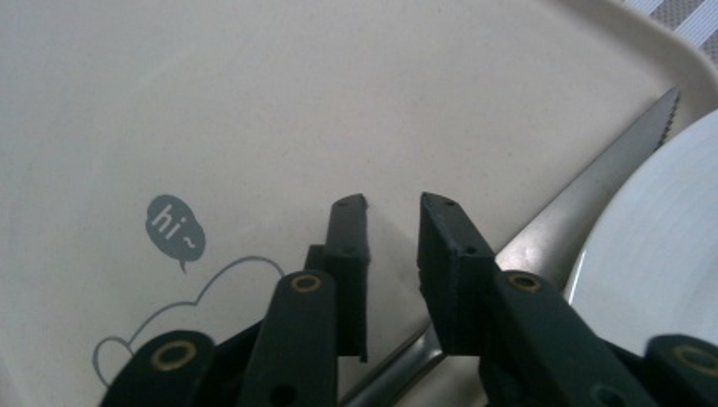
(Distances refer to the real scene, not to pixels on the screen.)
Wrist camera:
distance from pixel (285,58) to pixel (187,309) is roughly 0.108m
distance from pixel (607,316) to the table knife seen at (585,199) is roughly 0.051m
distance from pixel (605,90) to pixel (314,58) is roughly 0.117m
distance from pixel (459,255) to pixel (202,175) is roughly 0.111m
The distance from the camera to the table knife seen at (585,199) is 0.128m.
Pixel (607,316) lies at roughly 0.090m from the camera.
